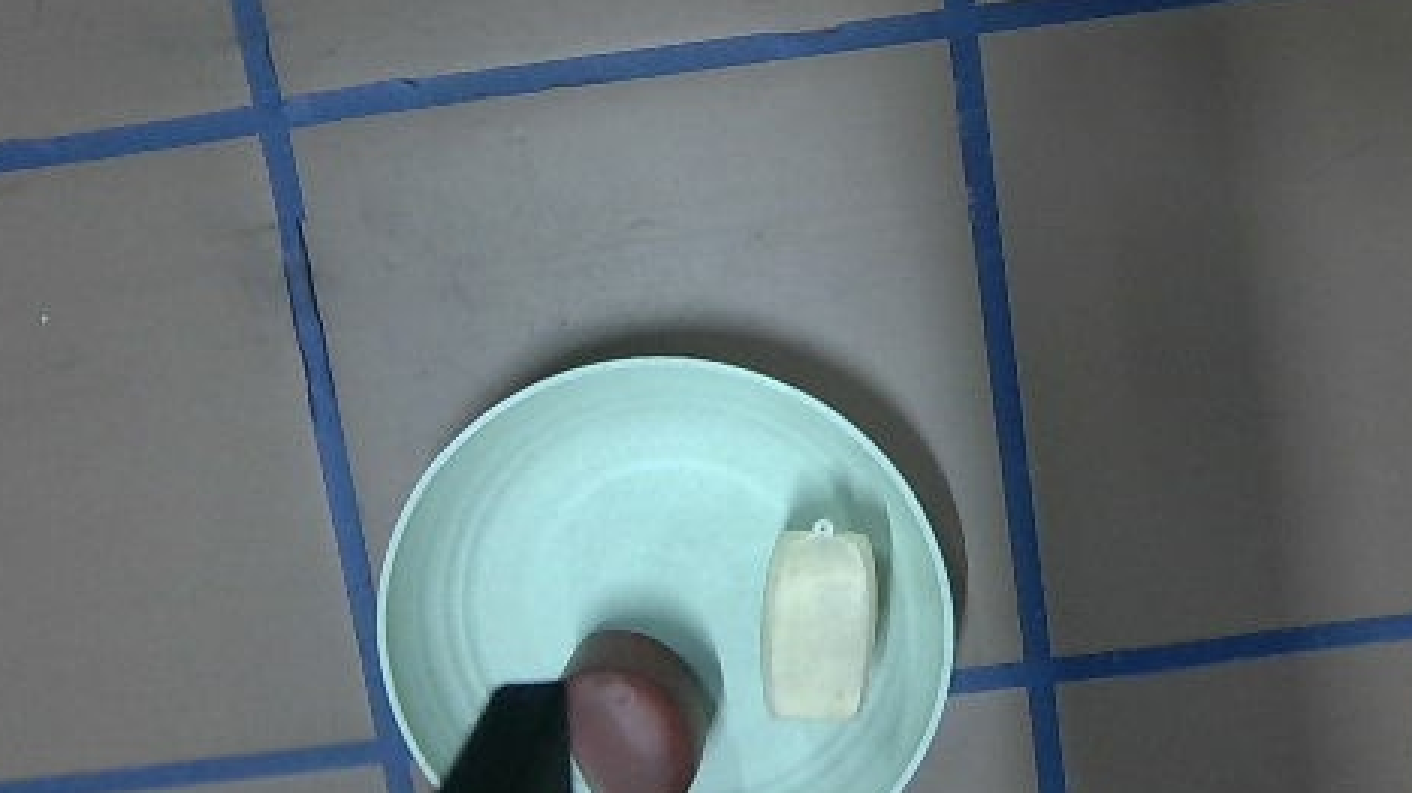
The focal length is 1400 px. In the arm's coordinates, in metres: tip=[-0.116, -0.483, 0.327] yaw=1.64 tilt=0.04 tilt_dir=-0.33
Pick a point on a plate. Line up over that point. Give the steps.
Plate: at (626, 492)
Going straight down, the gripper lands at: (930, 239)
Offset right in the image ≈ -0.109 m
Offset up in the image ≈ -0.091 m
Image right, in the arm's axes = (cos(yaw), sin(yaw)) = (cos(1.64), sin(1.64)) = (-0.069, 0.998)
Image up, in the arm's axes = (-sin(yaw), cos(yaw)) = (-0.998, -0.069)
Move = offset right * image right + offset up * image up = -0.109 * (-0.069, 0.998) + (-0.091) * (-0.998, -0.069) = (0.098, -0.103) m
New position = tip + move = (-0.116, -0.483) + (0.098, -0.103) = (-0.018, -0.586) m
Length of the move = sqrt(0.098^2 + (-0.103)^2) = 0.142 m
Lined up already (within 0.02 m)? 0.142 >= 0.02, so no
